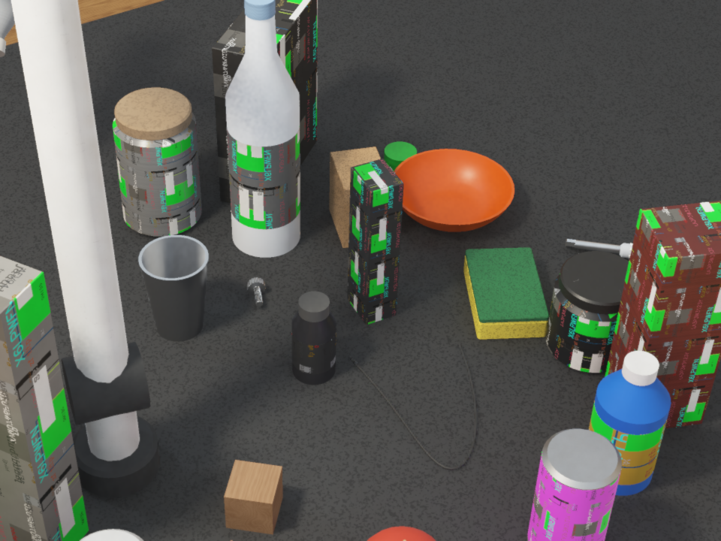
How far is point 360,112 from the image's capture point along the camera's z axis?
1679mm

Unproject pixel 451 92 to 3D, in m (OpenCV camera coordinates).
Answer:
(0.117, -0.229, 1.718)

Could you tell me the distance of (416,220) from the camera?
1.483 metres

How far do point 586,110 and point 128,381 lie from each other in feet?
2.620

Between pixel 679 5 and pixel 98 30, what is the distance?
0.818m

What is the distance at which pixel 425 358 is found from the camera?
1.352 metres

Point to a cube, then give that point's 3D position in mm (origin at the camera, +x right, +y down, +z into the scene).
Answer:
(253,497), at (-93, 197, 1158)

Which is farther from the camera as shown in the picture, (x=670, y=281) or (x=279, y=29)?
(x=279, y=29)

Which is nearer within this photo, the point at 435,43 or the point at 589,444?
the point at 589,444

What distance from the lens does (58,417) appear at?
41.99 inches

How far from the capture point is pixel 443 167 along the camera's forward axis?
1563 mm

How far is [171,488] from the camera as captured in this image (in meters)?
1.218

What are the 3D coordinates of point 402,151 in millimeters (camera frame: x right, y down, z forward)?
(50, -140, 1570)

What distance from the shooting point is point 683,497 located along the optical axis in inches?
48.23

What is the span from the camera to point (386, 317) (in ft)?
4.571

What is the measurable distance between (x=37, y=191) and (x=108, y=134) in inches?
5.23

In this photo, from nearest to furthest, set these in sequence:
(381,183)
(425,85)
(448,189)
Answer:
(381,183) → (448,189) → (425,85)

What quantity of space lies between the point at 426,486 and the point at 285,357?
214mm

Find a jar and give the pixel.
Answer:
(586,309)
